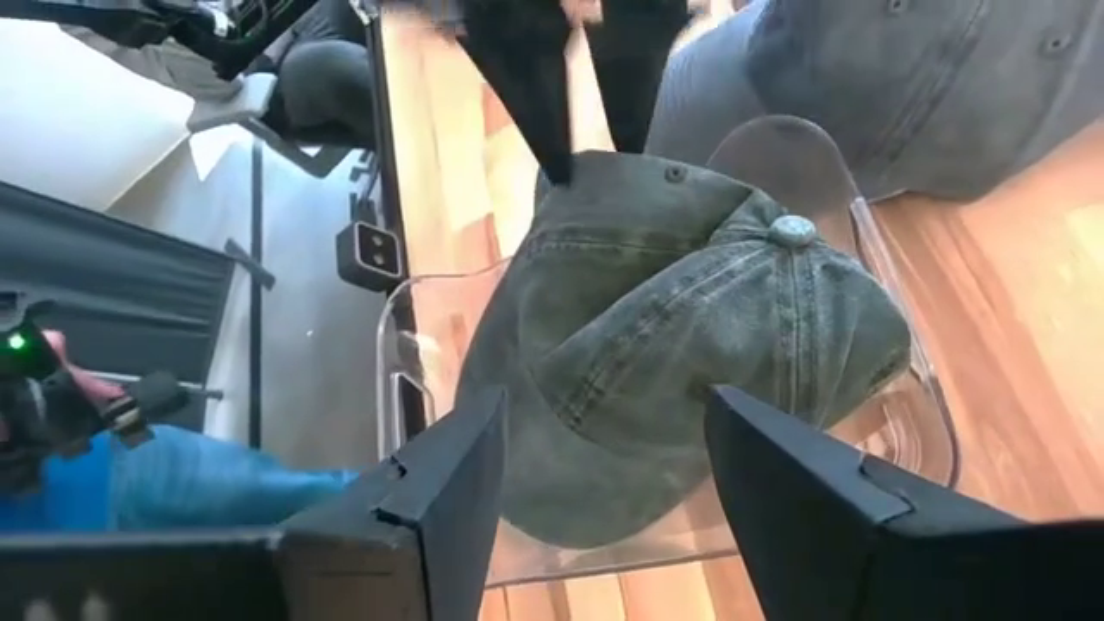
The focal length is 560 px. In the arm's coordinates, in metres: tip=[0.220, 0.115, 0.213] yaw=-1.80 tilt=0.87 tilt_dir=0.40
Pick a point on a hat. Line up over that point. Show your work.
Hat: pixel (677, 290)
Where the gripper would land: (824, 455)
Error right in the image ≈ -0.025 m
Error up in the image ≈ 0.057 m
Image right, in the arm's axes = (cos(yaw), sin(yaw)) = (cos(-1.80), sin(-1.80)) = (-0.227, -0.974)
Image up, in the arm's axes = (-sin(yaw), cos(yaw)) = (0.974, -0.227)
Move = error right × image right + error up × image up = -0.025 × (-0.227, -0.974) + 0.057 × (0.974, -0.227) = (0.061, 0.011) m
New position = tip + move = (0.220, 0.115) + (0.061, 0.011) = (0.281, 0.126) m
Distance to move = √(0.061² + 0.011²) = 0.062 m
Lined up before the move (within 0.02 m)? 0.062 ≥ 0.02, so no
